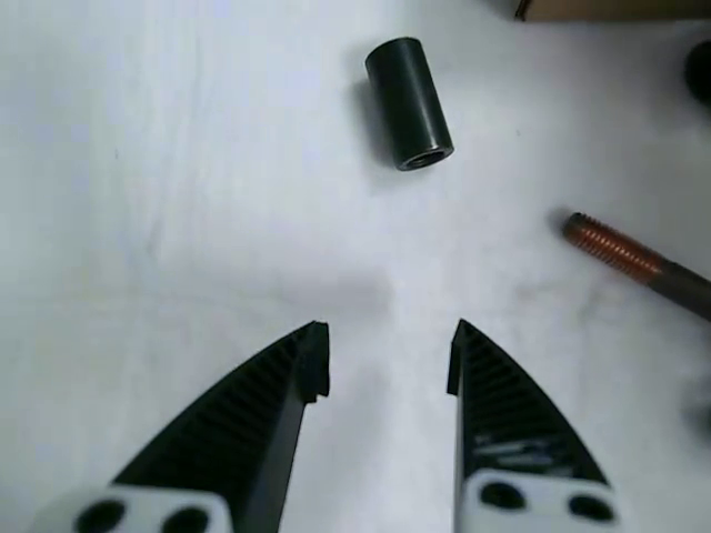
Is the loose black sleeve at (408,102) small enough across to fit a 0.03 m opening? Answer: Yep.
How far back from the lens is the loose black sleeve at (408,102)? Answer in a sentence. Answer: The camera sees the loose black sleeve at (408,102) at a depth of 15.2 cm.
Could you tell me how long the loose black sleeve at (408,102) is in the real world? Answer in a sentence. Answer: The physical length of the loose black sleeve at (408,102) comes to roughly 4.0 cm.
